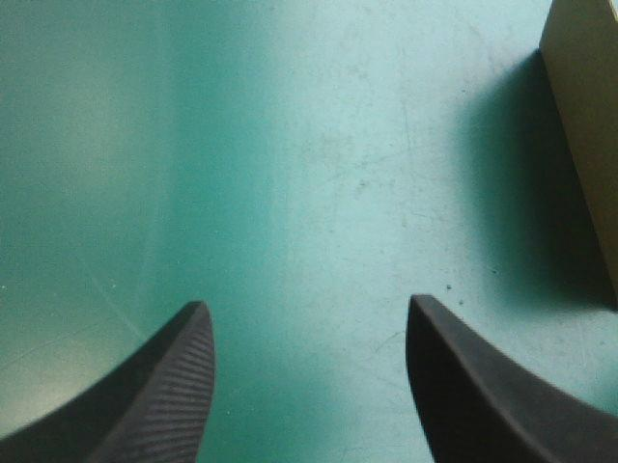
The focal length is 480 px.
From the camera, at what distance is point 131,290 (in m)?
0.272

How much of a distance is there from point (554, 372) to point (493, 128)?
5.99 inches

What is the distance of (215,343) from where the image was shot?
0.867 ft

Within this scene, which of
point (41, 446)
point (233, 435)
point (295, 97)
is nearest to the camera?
point (41, 446)

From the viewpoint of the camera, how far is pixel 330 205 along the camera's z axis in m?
0.293

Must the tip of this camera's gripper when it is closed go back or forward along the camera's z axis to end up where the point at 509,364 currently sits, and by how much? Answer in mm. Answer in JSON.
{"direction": "back", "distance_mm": 35}

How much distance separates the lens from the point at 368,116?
12.40 inches

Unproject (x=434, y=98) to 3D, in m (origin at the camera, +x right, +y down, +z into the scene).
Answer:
(0.086, -0.073, 0.321)

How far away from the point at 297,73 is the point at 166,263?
0.152 meters

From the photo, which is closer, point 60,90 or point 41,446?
point 41,446

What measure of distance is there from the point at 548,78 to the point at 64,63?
0.326 metres

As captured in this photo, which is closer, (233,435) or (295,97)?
(233,435)

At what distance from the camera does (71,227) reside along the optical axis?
28.3 cm

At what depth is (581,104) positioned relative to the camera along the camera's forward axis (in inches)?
11.39

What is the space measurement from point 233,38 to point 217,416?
240 millimetres

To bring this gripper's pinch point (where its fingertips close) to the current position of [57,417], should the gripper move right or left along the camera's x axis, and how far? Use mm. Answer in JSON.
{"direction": "left", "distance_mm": 38}

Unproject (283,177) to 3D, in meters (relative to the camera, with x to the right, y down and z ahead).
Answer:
(-0.014, -0.019, 0.299)

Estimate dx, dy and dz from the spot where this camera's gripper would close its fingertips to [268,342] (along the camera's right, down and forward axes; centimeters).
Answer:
(-2.2, 4.4, 14.5)

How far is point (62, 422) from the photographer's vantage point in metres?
0.070

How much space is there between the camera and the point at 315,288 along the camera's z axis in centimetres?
27.6

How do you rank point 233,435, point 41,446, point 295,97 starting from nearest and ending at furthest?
point 41,446 → point 233,435 → point 295,97

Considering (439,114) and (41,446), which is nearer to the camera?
(41,446)

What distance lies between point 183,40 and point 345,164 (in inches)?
5.55

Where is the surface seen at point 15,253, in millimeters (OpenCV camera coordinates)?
(-166, 26, 277)

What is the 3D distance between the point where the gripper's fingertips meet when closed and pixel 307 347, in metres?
0.153

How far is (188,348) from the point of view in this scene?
0.098 m

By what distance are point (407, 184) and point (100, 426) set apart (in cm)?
25.4
